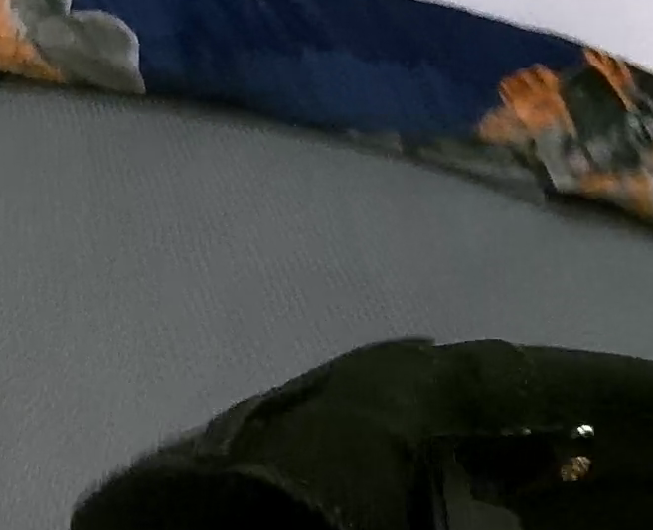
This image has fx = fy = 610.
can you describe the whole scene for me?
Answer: a smooth grey surface with a fine texture fills the middle of the view. along the top there's a strip of dark blue material with orange and grey patches, and a bit of white past it in the upper right corner. a black shape with a couple of small shiny spots takes up the bottom.
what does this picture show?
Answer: a plain grey surface with a dark blue fabric patterned in orange and grey along the top, and a black object at the bottom that may be part of the gripper.
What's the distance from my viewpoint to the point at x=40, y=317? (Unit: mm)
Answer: 278
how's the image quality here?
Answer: a bit soft and grainy, with dim lighting
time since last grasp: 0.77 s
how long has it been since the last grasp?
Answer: 0.77 s
